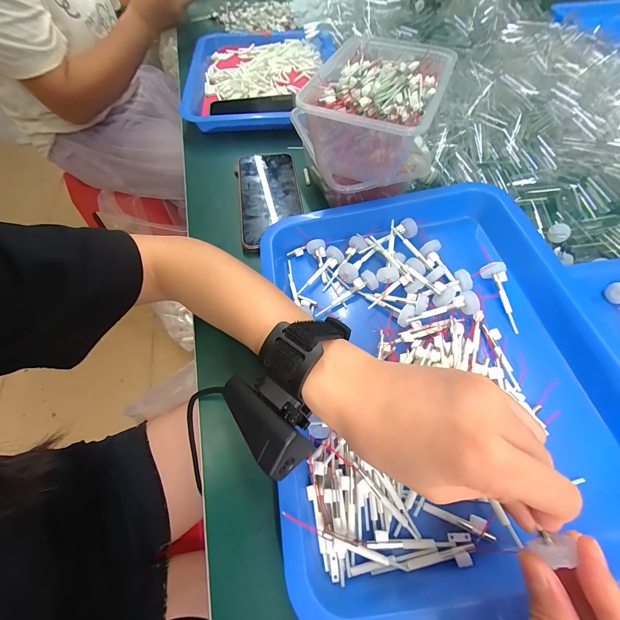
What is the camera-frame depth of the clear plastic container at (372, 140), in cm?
29.8
